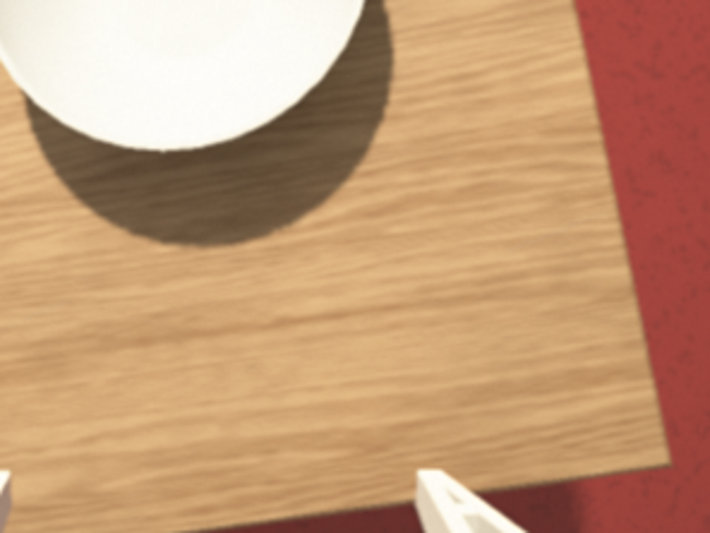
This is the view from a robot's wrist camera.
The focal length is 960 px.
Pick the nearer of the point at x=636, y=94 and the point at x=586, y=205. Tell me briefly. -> The point at x=586, y=205, I think.
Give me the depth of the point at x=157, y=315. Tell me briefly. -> The point at x=157, y=315 sits about 42.6 centimetres away.
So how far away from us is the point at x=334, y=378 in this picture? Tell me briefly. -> Its depth is about 42.8 centimetres.
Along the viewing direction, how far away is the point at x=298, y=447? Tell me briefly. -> About 42.5 centimetres.
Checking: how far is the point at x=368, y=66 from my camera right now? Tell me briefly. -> Looks like 43.7 centimetres.
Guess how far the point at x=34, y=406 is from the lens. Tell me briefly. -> Depth: 42.2 centimetres.
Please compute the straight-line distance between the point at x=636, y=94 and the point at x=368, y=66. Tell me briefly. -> I'd say 101.7 centimetres.
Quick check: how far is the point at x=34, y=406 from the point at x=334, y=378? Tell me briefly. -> ~13.6 centimetres
